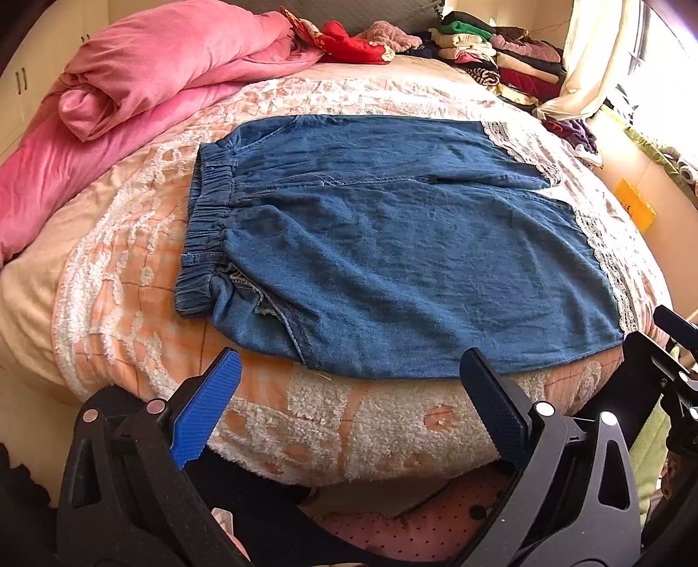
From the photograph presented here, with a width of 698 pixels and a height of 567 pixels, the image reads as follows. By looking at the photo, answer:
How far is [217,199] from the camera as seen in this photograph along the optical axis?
221 millimetres

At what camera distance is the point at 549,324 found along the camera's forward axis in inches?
7.41

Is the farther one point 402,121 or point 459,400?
point 402,121

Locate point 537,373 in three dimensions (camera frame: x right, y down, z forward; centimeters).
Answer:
(16.1, 8.1, 17.8)

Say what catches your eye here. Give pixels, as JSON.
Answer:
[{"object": "pink duvet", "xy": [144, 83]}]

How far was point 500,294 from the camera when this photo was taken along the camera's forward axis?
0.200 m

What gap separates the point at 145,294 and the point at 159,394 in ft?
0.286

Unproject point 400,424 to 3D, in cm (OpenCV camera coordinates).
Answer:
(3.7, 10.3, 16.8)

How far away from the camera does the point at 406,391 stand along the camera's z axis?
0.172m

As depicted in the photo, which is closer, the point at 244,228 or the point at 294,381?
the point at 294,381

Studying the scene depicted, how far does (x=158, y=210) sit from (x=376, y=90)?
1.794 feet

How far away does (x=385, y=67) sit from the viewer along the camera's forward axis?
821mm

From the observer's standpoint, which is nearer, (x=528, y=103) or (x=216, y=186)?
(x=216, y=186)

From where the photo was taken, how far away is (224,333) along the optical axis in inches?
6.07

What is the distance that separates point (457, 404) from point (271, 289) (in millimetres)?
156

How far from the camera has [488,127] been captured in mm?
406

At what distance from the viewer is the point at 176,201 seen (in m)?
0.247

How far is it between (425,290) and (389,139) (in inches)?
8.96
